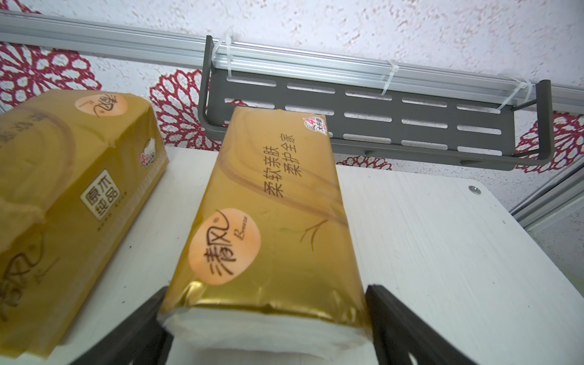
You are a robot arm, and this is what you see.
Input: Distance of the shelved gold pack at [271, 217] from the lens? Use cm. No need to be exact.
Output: Around 9 centimetres
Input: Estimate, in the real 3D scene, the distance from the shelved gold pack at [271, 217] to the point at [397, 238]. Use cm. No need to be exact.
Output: Around 16 centimetres
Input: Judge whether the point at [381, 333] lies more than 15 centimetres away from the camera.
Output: Nope
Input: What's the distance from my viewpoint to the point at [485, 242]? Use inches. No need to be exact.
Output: Around 8 inches
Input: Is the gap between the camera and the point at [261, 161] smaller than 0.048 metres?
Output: Nope
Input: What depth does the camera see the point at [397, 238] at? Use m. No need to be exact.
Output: Around 0.19 metres
